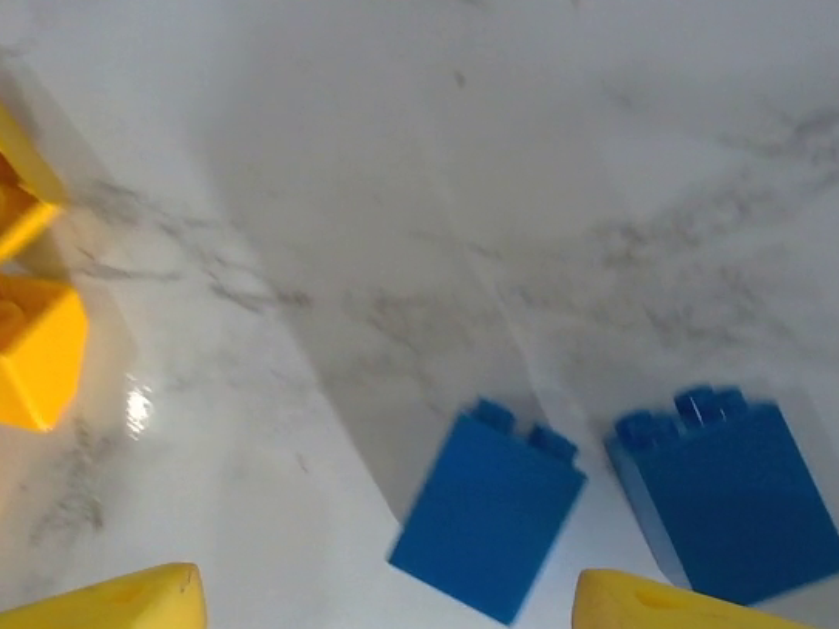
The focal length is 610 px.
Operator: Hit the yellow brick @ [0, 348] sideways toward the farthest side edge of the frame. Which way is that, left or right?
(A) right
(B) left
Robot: (A)
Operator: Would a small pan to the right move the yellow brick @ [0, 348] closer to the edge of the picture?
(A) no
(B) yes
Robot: (B)
